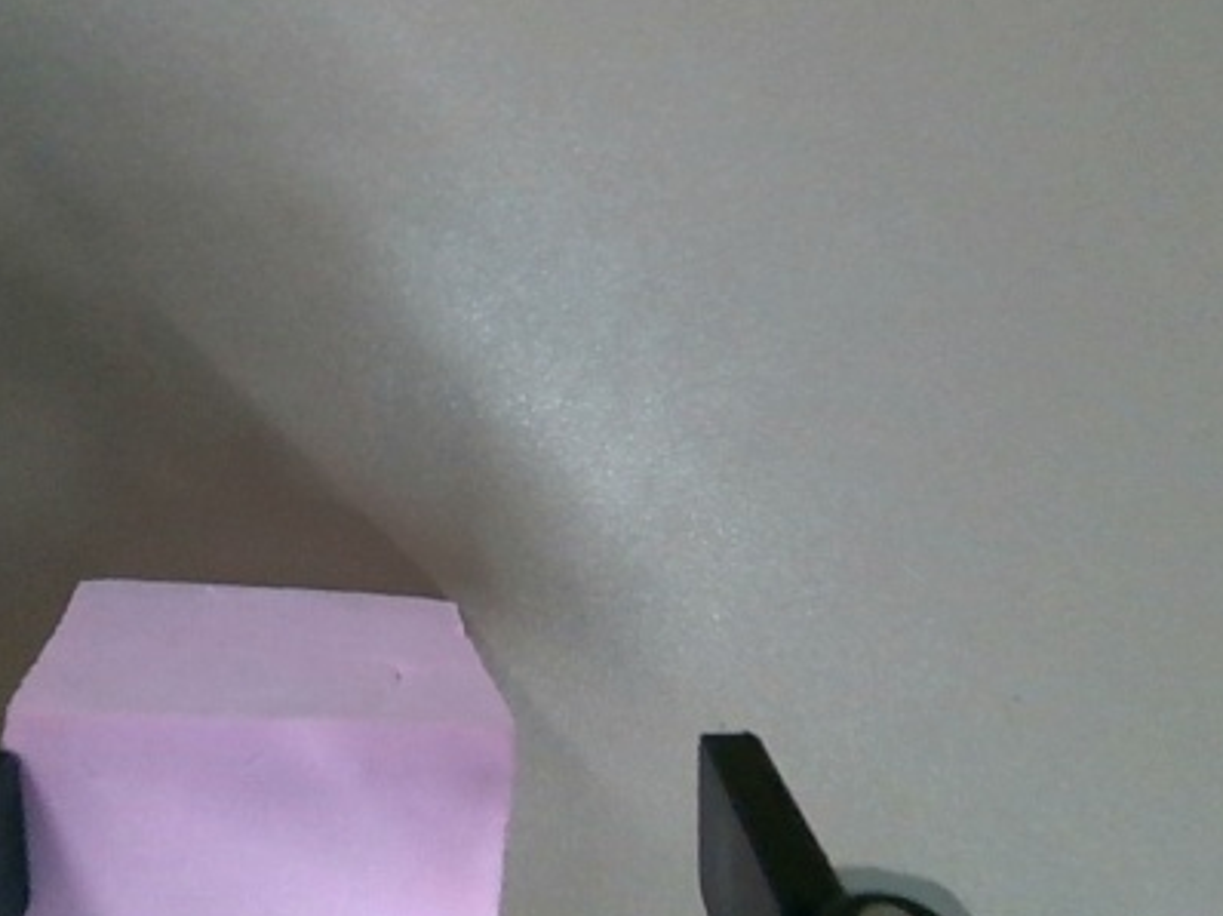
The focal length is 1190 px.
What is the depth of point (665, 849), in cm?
21.1
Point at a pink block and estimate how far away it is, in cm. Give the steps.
Position in the image: (268, 773)
Opposite edges: (29, 817), (502, 841)
Span in the image = √((502 - 29)² + (841 - 817)²) = 474 px
Physical span ≈ 5.8 cm
Depth = focal length × physical span / span in the image = 1190 × 5.8 / 474 = 14.6 cm
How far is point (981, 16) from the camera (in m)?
0.21
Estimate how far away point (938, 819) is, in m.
0.22
